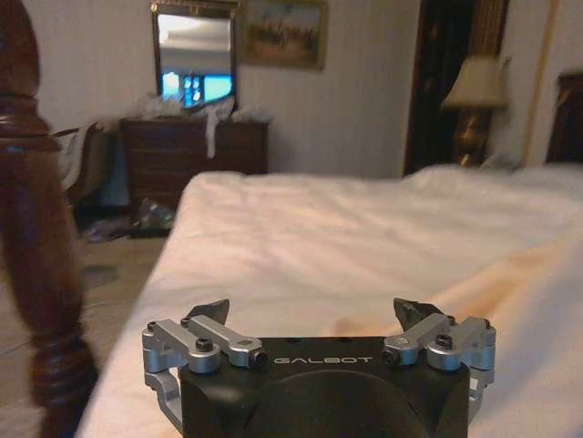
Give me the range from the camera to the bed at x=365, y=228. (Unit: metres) 0.85 metres
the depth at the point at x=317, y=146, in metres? 3.67 metres
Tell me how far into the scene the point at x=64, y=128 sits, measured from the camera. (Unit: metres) 3.12 metres
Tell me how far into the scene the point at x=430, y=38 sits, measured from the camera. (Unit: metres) 3.49 metres
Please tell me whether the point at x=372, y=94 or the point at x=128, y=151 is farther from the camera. the point at x=372, y=94
